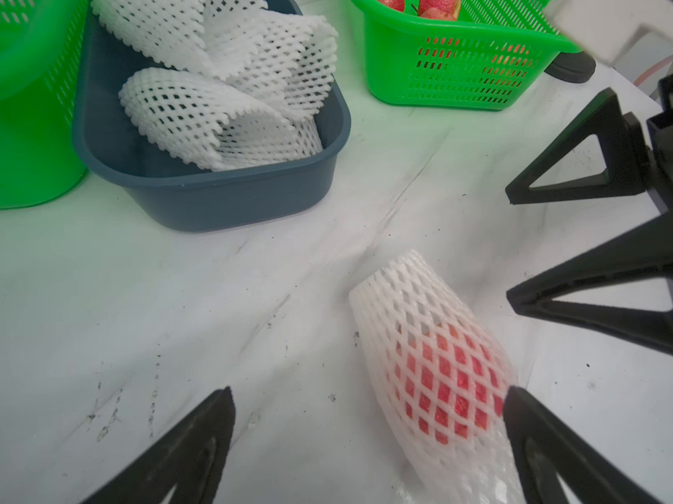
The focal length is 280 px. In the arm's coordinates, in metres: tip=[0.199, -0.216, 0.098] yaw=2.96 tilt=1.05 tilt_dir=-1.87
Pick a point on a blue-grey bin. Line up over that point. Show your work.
Blue-grey bin: at (190, 198)
Spot straight below the gripper: (342, 418)
Offset right in the image ≈ -0.100 m
Offset up in the image ≈ 0.103 m
Image right, in the arm's axes = (cos(yaw), sin(yaw)) = (cos(2.96), sin(2.96)) = (-0.984, 0.181)
Image up, in the arm's axes = (-sin(yaw), cos(yaw)) = (-0.181, -0.984)
Move = offset right × image right + offset up × image up = -0.100 × (-0.984, 0.181) + 0.103 × (-0.181, -0.984) = (0.080, -0.119) m
Target = tip + move = (0.199, -0.216) + (0.080, -0.119) = (0.279, -0.335) m
Distance to move = √(0.080² + (-0.119)²) = 0.143 m
Lined up already (within 0.02 m)? 0.143 ≥ 0.02, so no
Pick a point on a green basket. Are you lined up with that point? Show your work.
Green basket: at (470, 61)
Spot straight below the gripper: (342, 418)
Offset right in the image ≈ 0.106 m
Offset up in the image ≈ 0.284 m
Image right, in the arm's axes = (cos(yaw), sin(yaw)) = (cos(2.96), sin(2.96)) = (-0.984, 0.181)
Image up, in the arm's axes = (-sin(yaw), cos(yaw)) = (-0.181, -0.984)
Move = offset right × image right + offset up × image up = 0.106 × (-0.984, 0.181) + 0.284 × (-0.181, -0.984) = (-0.156, -0.260) m
Target = tip + move = (0.199, -0.216) + (-0.156, -0.260) = (0.043, -0.476) m
Distance to move = √((-0.156)² + (-0.260)²) = 0.303 m
Lined up (within 0.02 m)? 0.303 ≥ 0.02, so no
